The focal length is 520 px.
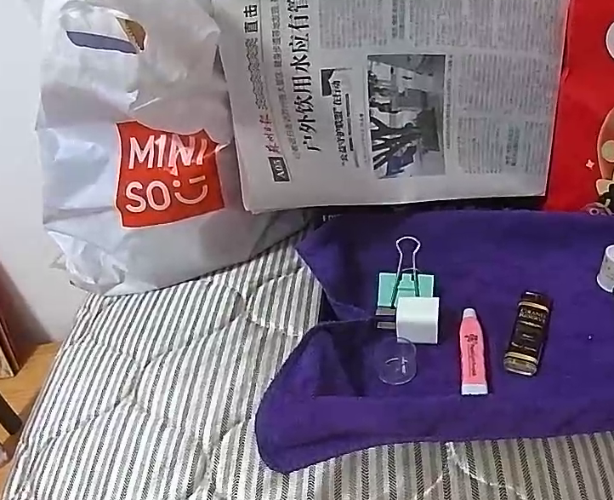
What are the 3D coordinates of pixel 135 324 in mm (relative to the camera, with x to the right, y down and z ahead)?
(-150, 56, 437)

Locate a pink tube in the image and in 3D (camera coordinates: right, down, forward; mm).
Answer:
[474,351], at (108, 64, 323)

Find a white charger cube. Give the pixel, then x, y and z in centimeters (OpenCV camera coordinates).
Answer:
(416, 318), at (7.2, 4.5, 34.0)

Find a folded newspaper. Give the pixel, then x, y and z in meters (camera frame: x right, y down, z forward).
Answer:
(395, 82), at (0.063, -0.136, 0.402)

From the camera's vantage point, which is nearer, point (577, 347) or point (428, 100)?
point (577, 347)

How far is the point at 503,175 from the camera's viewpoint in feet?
1.394

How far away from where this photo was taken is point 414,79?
399 millimetres

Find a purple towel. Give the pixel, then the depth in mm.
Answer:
(573, 405), 255 mm

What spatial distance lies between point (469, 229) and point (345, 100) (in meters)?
0.148

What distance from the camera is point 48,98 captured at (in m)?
0.359

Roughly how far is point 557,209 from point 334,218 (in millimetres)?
197

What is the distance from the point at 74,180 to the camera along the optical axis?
16.28 inches

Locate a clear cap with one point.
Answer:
(395, 363)

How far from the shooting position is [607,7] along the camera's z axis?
0.332m

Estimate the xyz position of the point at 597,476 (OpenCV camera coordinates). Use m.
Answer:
(0.166, 0.125, 0.246)

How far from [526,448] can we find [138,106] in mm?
325

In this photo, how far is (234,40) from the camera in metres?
0.382

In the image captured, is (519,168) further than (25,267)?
No

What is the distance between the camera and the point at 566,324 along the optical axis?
348 mm

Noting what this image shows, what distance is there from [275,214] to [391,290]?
13.9cm

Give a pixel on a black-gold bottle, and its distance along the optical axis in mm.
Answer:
(527, 334), 331 mm

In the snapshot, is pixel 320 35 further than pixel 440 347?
Yes

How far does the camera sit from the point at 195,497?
0.288 m
